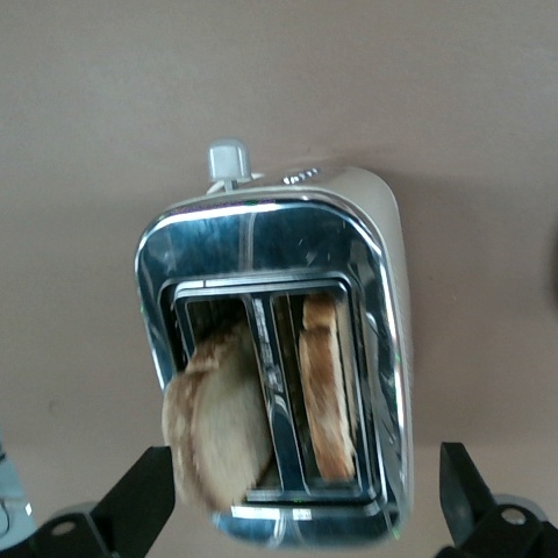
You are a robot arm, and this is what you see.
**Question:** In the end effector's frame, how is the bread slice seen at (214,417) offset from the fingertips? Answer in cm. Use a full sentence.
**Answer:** Using the gripper's own axes, the move from the fingertips to the bread slice seen at (214,417) is 6.0 centimeters to the left, 2.1 centimeters down and 8.7 centimeters forward.

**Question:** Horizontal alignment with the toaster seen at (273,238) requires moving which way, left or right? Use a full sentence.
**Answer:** For alignment with the toaster seen at (273,238), the direction of travel is left.

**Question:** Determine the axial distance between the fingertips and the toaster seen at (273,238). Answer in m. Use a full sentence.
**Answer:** The fingertips would draw even with the toaster seen at (273,238) after a forward move of 0.083 meters.

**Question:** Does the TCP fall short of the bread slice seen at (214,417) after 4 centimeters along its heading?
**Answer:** Yes

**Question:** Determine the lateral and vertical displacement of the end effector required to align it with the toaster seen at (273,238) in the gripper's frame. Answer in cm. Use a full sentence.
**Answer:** To center the toaster seen at (273,238) on the tool axis, the gripper moves 2.4 centimeters to the left and 7.9 centimeters up.

